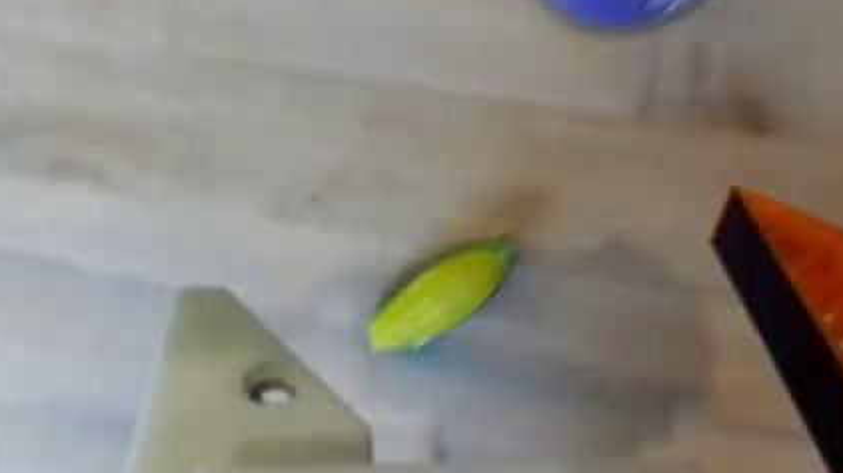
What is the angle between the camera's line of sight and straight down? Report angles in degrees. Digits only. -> 10
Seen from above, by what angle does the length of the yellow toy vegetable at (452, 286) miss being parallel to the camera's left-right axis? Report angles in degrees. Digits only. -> 36
